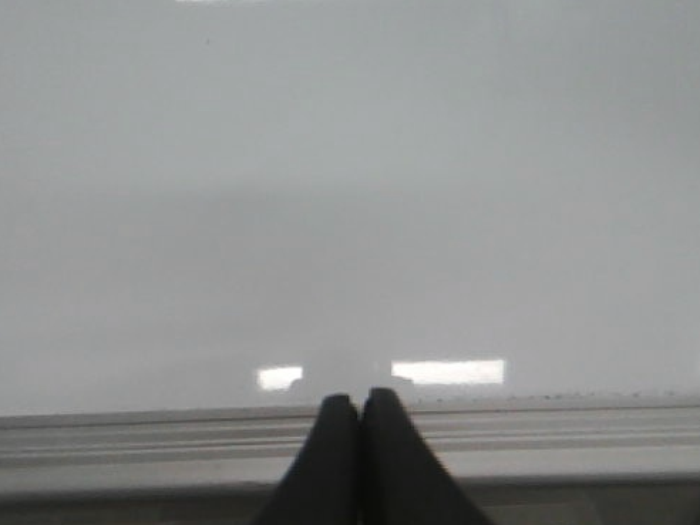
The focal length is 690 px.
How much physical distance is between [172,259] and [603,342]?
0.114m

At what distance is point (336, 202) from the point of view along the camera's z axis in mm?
186

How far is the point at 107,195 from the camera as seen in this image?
184mm

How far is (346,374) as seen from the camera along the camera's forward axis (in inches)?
7.03

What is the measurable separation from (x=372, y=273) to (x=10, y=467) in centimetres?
9.7

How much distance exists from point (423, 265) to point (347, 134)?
0.041 meters

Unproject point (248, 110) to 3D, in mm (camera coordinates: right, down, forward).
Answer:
(-27, -41, 186)

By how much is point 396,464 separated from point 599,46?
143 millimetres

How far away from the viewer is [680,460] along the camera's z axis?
16.6cm

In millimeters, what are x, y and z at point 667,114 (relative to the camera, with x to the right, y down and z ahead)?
(85, -40, 186)

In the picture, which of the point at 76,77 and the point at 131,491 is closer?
the point at 131,491

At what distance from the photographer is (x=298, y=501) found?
81mm

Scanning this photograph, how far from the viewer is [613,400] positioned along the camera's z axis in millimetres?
173

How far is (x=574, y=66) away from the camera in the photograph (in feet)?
0.615

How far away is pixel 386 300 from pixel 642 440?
7.1 cm

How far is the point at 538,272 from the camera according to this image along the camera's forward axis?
18.5cm

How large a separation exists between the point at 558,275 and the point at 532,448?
1.81 inches

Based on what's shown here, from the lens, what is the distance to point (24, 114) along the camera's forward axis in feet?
0.605

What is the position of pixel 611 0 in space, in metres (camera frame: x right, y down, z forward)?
(0.070, -0.071, 0.187)

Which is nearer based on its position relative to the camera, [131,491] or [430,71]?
[131,491]
